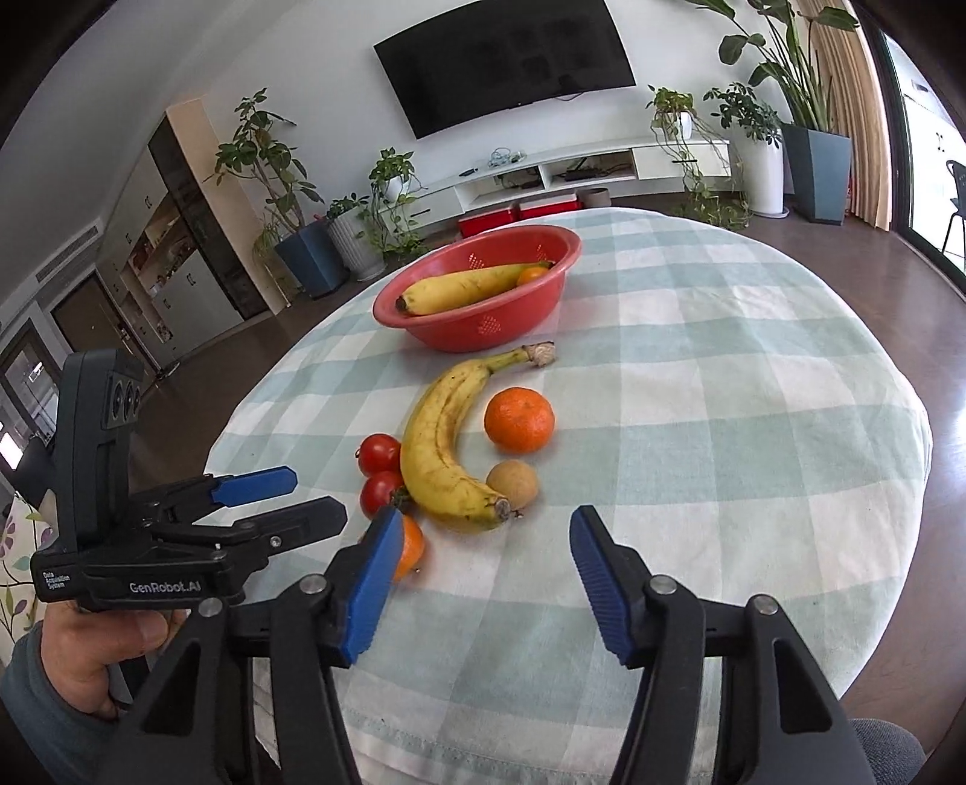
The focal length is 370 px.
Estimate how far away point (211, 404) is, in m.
1.988
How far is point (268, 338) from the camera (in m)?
2.366
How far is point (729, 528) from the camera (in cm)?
14.0
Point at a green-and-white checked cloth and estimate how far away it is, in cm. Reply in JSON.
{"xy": [742, 434], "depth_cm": 16.9}
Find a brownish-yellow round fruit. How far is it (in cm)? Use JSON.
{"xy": [511, 478], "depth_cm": 17.8}
